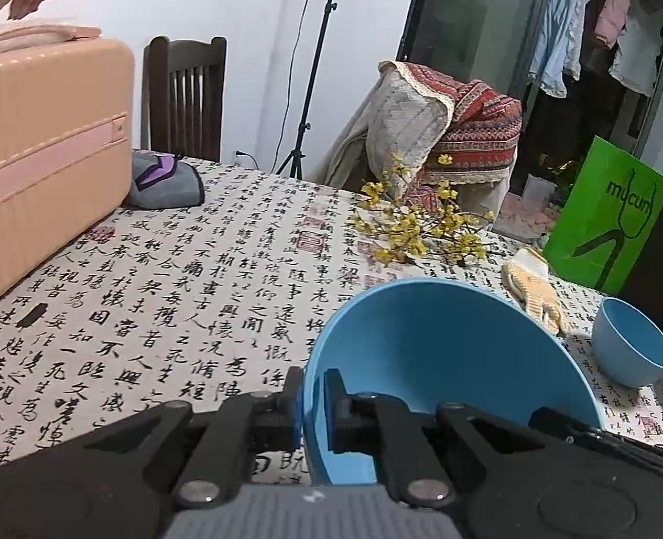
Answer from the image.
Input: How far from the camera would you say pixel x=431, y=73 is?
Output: About 44.8 in
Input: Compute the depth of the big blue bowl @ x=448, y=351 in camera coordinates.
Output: About 8.2 in
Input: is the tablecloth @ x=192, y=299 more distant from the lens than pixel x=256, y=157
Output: No
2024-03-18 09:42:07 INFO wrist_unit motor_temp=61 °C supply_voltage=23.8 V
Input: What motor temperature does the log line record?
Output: The recorded motor temperature is 61 °C.
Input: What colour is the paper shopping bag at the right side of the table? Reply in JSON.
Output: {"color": "green"}
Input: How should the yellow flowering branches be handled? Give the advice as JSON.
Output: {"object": "yellow flowering branches", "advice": "Grip gently by a stem and avoid squeezing the blossoms, which could be crushed or come off."}
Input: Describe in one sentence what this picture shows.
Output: A black gripper is at the rim of a large blue bowl on a table covered with a cloth of Chinese characters, with a pink case, yellow flowers, a glove and a smaller bowl around it.
